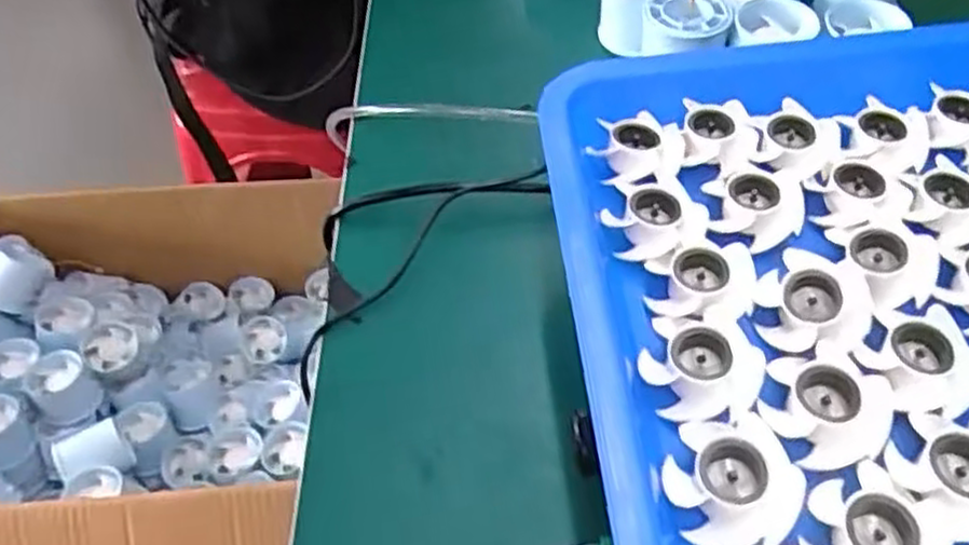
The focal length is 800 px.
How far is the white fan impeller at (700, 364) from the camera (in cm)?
29.3
